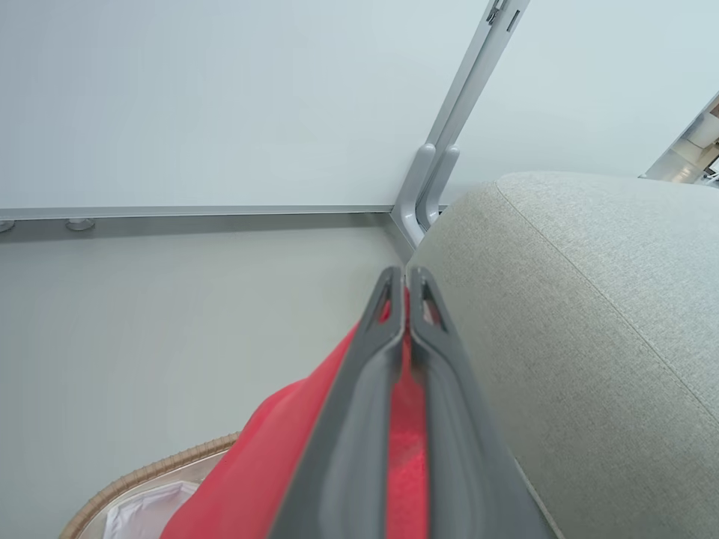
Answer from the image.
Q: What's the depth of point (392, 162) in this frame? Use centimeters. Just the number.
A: 70.3
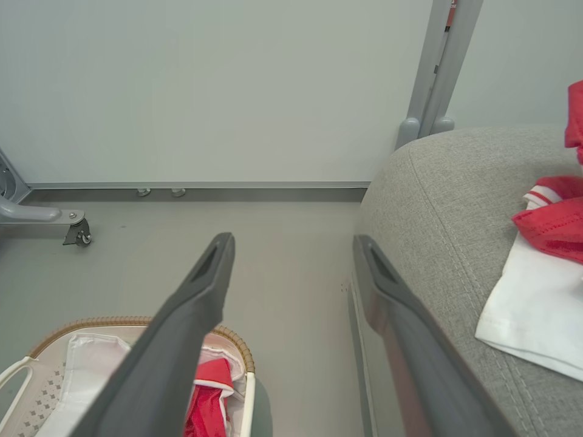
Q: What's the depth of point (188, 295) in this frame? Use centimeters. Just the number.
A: 8.0
